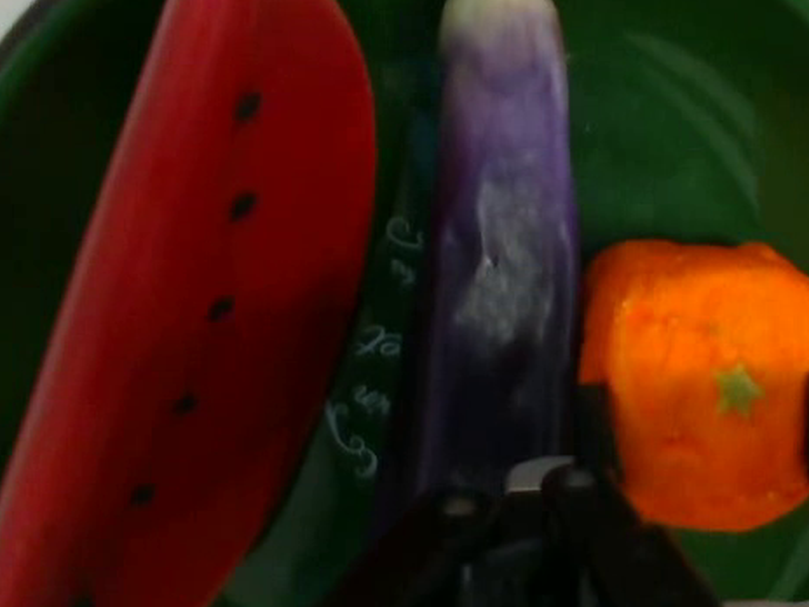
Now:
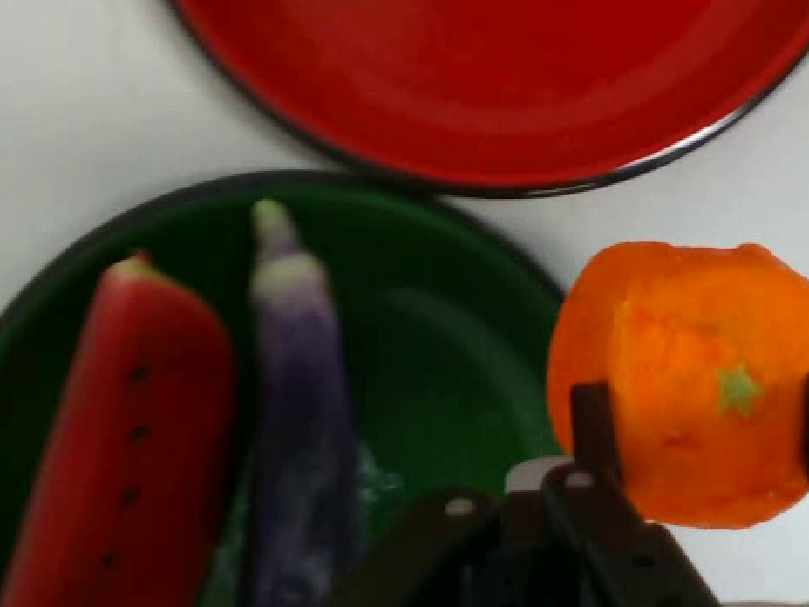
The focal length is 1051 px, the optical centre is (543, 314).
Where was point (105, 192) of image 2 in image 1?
out of view
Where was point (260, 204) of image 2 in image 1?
out of view
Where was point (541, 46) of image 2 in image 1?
out of view
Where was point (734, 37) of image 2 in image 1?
out of view
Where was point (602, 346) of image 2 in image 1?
moved
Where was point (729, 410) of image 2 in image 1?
moved
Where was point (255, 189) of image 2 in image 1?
out of view
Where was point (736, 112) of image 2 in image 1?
out of view
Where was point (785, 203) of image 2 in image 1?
out of view
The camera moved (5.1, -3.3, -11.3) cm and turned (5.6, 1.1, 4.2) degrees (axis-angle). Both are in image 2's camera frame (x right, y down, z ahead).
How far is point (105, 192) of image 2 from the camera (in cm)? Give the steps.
Same point in image 1: out of view, so can't triangulate
Depth ≈ 34.5 cm
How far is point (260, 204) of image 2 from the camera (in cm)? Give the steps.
Same point in image 1: out of view, so can't triangulate
Depth ≈ 32.7 cm
